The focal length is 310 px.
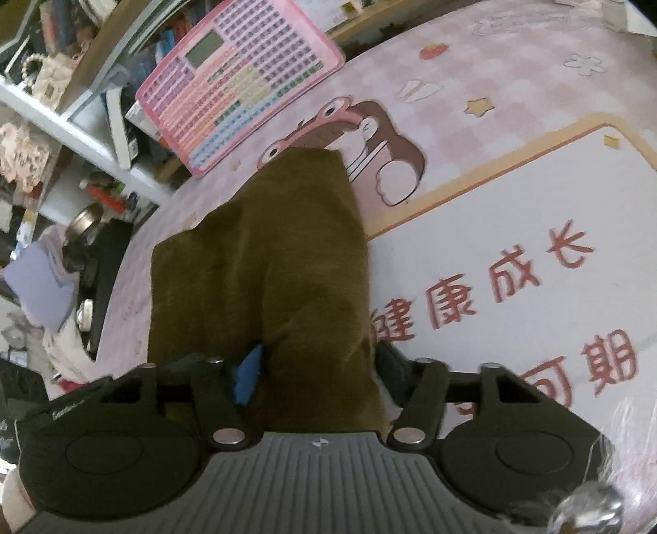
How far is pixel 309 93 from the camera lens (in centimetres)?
41.1

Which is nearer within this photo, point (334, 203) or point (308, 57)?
point (334, 203)

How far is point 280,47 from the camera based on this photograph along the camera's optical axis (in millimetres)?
362

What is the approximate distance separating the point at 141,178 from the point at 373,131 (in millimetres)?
474

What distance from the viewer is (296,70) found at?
0.385 metres

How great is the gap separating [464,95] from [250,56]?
0.319 meters

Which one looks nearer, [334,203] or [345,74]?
[334,203]

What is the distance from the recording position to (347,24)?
368 mm

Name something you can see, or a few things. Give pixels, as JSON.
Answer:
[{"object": "mat", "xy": [534, 214]}]

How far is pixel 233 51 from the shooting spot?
364 mm

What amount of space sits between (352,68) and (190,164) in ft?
1.024

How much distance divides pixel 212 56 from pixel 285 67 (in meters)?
0.122

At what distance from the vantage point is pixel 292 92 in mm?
405

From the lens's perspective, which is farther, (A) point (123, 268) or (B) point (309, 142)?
(A) point (123, 268)

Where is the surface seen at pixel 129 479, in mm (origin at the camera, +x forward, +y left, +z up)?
(38, 35, -37)

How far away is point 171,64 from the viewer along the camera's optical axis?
369mm

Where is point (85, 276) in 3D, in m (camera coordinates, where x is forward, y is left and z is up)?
(0.563, 0.566, 0.003)

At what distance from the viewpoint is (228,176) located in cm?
45.8
